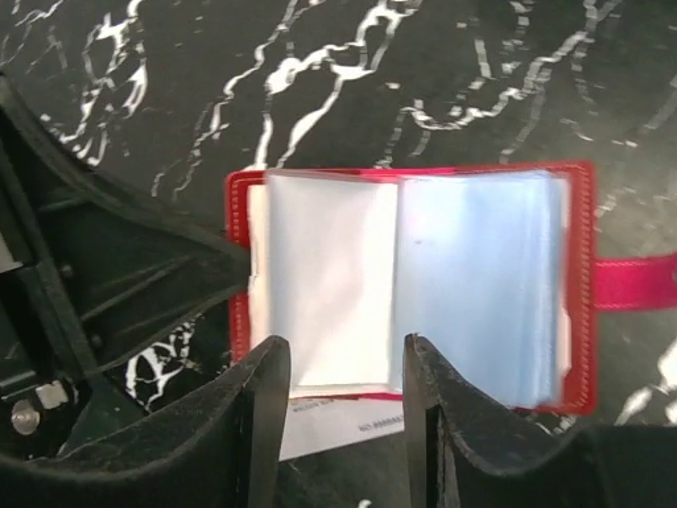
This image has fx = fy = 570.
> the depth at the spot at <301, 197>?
24.0 cm
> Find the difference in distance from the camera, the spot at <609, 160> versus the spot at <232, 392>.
12.9 cm
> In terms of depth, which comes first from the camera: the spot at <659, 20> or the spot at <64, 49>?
the spot at <659, 20>
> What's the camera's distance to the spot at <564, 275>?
22.9 cm
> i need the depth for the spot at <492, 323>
23.7 cm
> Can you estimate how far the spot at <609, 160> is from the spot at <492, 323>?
8.2 cm
